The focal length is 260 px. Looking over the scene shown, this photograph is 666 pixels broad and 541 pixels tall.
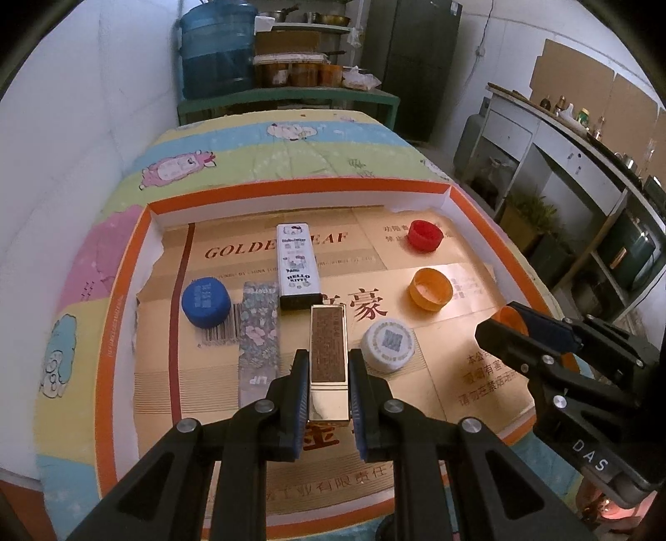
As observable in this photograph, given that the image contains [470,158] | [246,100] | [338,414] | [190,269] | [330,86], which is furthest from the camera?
[470,158]

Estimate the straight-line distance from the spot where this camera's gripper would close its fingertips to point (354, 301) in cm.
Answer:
4.4

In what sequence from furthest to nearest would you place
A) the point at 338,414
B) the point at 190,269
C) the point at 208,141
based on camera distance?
the point at 208,141, the point at 190,269, the point at 338,414

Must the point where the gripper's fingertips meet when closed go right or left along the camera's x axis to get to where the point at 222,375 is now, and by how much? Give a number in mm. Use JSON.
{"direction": "left", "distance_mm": 58}

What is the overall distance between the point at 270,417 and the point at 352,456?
0.204ft

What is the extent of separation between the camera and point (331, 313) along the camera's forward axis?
0.127 m

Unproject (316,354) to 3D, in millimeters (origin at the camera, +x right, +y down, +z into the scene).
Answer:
(-6, 29, 113)

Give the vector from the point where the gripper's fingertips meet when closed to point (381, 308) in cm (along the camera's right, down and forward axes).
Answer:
(3.3, -2.3, 3.1)

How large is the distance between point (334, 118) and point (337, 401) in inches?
20.99

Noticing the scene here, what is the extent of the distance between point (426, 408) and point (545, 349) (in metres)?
0.074

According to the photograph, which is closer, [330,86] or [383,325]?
[383,325]

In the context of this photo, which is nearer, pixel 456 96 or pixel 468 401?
pixel 468 401

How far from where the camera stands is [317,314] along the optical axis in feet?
0.414

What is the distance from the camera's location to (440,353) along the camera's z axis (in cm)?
14.8

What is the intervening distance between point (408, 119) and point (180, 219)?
2.119m

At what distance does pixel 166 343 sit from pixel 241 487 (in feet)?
0.376

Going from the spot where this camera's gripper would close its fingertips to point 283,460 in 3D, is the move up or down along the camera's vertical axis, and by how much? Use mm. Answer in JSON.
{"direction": "down", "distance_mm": 18}

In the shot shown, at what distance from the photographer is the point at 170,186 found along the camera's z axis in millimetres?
243

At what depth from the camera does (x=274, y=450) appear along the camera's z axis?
0.065 meters

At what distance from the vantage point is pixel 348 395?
10.3 cm

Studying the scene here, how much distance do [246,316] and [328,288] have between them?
2.34 inches

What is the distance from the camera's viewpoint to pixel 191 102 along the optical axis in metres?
0.574

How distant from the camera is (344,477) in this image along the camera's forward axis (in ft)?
0.335

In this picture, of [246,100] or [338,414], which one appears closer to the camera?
[338,414]

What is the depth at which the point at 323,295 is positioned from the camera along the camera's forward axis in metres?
0.161

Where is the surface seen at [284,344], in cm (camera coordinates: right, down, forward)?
(-2.5, 3.0, 13.9)

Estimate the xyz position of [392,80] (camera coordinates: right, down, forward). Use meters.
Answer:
(0.458, -1.531, 1.353)
